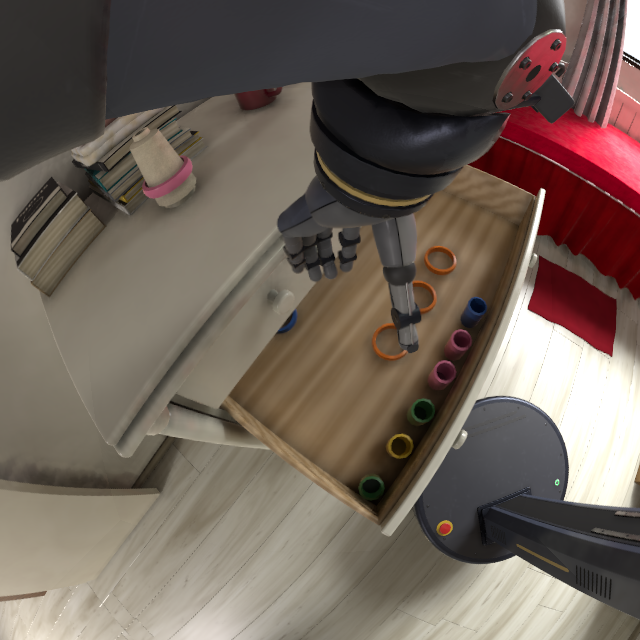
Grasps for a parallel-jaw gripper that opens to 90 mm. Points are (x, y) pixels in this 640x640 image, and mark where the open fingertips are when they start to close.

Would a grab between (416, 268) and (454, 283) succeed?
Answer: No

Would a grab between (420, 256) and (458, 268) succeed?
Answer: Yes

